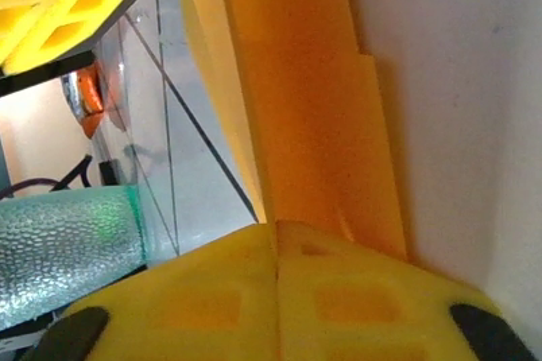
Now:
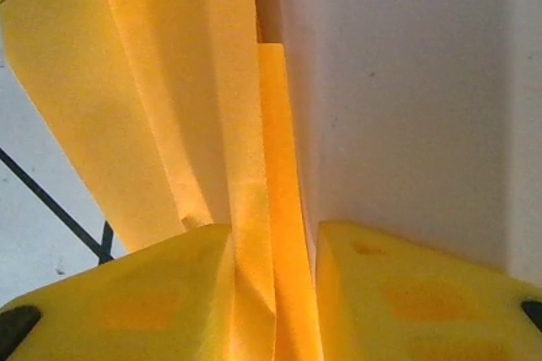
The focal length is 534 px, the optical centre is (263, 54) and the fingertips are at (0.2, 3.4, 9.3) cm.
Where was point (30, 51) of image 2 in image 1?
[197, 37]
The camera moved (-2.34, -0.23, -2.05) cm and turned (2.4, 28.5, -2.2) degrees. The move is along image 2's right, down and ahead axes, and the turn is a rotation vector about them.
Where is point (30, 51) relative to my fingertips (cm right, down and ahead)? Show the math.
In image 1: (197, 37)
Lens distortion: small
With the camera's turn undone = (197, 37) rotated by (-2.4, -28.5, 2.2) degrees = (-118, 50)
Shift in x = -118 − 30 = -148 px
Pixels from centre = -118 − 263 = -381 px
Depth = (focal length × move right − pixels from centre × move ahead) ÷ shift = (534 × (-2.34) − (-381) × (-2.05)) ÷ (-148) = (-1249.56 − 781.05) ÷ (-148) = -2030.61 ÷ (-148) = 13.7 cm
Right of the camera = (x − centre x) × depth ÷ focal length = (30 − 263) × 13.7 ÷ 534 = -6.0 cm
Down from the camera = (y − centre y) × depth ÷ focal length = (51 − 54) × 13.7 ÷ 534 = -0.1 cm
From the fingertips = (right, down, depth) − fingertips = (-6.0, -0.1, 13.7) − (0.2, 3.4, 9.3) = (-6.2, -3.5, 4.4) cm
Would the fingertips close on that exact spot? no
